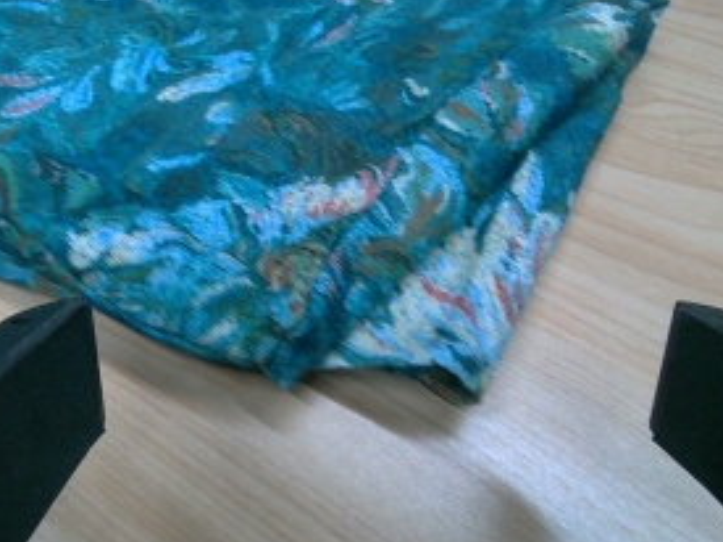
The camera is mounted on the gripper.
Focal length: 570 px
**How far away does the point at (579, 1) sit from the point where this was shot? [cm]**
about 18.3 cm

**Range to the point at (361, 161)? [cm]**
about 15.4 cm

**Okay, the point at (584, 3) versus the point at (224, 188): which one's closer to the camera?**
the point at (224, 188)

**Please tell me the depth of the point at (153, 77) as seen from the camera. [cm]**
about 17.1 cm

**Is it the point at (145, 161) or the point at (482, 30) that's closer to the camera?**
the point at (145, 161)

